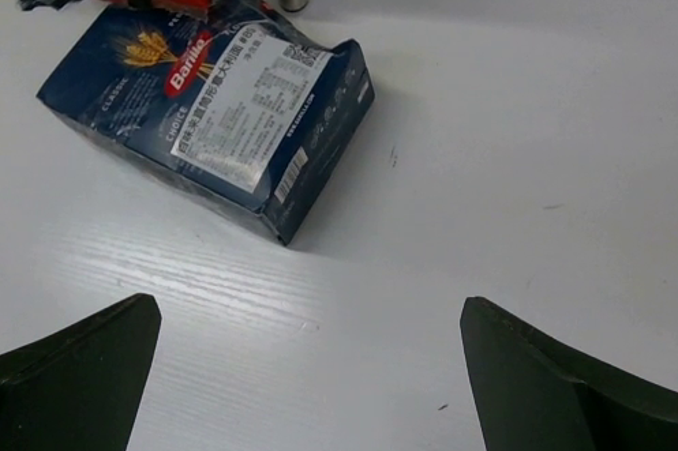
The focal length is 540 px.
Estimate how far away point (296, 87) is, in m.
0.340
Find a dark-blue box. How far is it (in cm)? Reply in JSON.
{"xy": [229, 105], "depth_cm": 34.3}
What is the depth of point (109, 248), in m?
0.421
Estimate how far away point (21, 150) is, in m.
0.451
